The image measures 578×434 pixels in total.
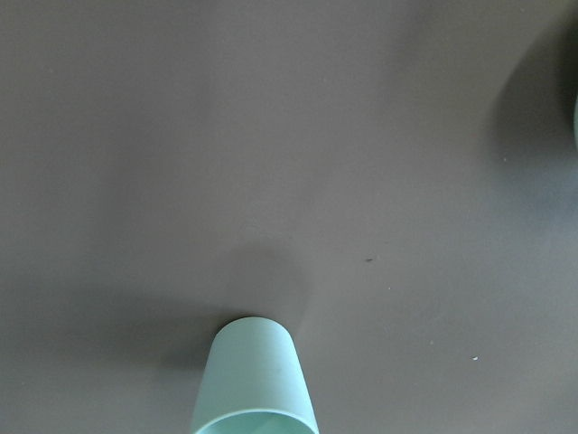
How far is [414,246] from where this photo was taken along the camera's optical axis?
0.275m

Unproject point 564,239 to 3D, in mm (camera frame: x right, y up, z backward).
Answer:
(186, -16, -283)

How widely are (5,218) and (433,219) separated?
0.844 feet

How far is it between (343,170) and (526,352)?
22.4cm

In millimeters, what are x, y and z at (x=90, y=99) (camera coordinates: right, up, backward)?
(-103, 60, -215)

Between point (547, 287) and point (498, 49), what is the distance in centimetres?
17.9

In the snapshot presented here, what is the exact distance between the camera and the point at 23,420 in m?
0.318

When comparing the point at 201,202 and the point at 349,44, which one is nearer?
the point at 349,44

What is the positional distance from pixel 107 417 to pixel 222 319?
13.2cm

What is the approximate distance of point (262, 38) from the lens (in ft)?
0.688

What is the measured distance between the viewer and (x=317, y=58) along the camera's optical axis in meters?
0.216

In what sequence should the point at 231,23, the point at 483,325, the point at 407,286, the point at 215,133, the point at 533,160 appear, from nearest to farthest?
the point at 231,23
the point at 215,133
the point at 533,160
the point at 407,286
the point at 483,325

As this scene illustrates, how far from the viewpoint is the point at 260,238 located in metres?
0.262

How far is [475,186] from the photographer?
0.258 metres

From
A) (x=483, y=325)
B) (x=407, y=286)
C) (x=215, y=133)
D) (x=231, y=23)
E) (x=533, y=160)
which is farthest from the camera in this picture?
(x=483, y=325)

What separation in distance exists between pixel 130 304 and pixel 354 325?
156 mm

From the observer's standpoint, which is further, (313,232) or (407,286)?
(407,286)

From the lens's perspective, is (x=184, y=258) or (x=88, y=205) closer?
(x=88, y=205)

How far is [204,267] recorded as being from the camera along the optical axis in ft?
0.878

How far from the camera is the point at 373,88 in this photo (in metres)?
0.226

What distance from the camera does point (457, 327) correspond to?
1.023 ft

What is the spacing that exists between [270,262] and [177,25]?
0.146m

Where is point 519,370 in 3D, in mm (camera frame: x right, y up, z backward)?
(188, -126, -340)
